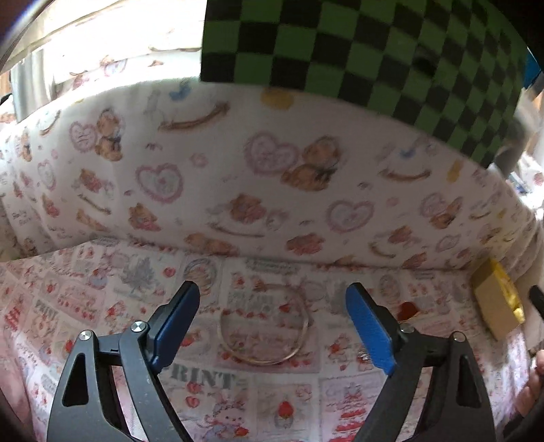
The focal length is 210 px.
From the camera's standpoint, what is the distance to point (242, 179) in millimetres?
120

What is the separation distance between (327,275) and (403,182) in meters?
0.10

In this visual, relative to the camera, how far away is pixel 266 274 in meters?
0.17

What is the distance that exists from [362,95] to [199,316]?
16.3cm

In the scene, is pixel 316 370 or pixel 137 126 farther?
pixel 316 370

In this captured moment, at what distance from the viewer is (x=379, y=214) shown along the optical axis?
141mm

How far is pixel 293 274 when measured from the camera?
0.17m

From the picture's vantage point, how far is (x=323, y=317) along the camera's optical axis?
151 mm

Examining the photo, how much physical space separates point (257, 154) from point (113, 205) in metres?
0.13

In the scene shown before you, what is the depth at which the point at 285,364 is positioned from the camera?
0.12 metres

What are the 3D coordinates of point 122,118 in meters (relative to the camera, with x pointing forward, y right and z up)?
(0.088, -0.088, 0.064)

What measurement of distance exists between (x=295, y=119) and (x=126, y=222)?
155 mm

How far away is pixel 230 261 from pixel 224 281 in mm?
19

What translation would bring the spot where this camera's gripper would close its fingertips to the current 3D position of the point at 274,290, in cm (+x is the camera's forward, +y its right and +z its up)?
(3.1, 0.3, -1.6)

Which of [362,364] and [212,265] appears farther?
[212,265]

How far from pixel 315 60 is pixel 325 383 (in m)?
0.18

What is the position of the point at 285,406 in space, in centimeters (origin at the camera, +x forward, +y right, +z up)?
(9.8, 0.9, -11.6)

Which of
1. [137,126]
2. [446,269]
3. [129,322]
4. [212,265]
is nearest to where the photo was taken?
[137,126]

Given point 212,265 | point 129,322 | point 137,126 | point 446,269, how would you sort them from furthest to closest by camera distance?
point 446,269, point 212,265, point 129,322, point 137,126

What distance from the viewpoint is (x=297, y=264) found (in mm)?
183

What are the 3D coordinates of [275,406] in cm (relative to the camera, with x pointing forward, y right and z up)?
(9.8, 0.3, -11.5)

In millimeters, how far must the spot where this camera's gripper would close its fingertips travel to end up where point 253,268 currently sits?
44

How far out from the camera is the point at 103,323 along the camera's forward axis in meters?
0.11

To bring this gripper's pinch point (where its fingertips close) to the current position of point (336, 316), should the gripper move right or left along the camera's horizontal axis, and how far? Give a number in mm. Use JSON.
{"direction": "right", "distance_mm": 54}

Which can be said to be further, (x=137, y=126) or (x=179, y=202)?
(x=179, y=202)

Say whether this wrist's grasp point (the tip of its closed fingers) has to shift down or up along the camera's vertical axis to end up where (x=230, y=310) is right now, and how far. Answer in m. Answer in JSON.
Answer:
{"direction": "down", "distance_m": 0.027}

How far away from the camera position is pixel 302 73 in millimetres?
61
